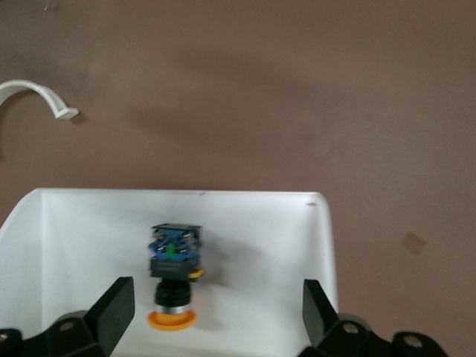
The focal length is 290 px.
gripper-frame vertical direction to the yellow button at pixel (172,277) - down
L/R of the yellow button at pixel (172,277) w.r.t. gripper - left
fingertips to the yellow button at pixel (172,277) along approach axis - 6.7 cm
